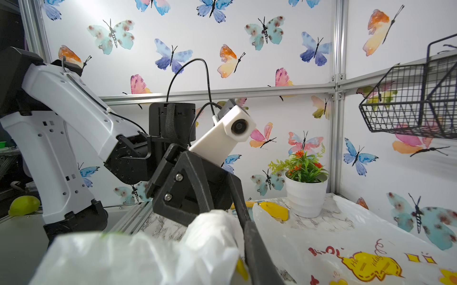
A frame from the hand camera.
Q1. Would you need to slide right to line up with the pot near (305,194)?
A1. Yes.

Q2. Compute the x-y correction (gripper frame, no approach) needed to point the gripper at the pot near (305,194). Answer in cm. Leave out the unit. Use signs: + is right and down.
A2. 22.1, 25.3

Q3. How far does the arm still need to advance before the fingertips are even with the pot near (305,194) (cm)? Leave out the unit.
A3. 29.6

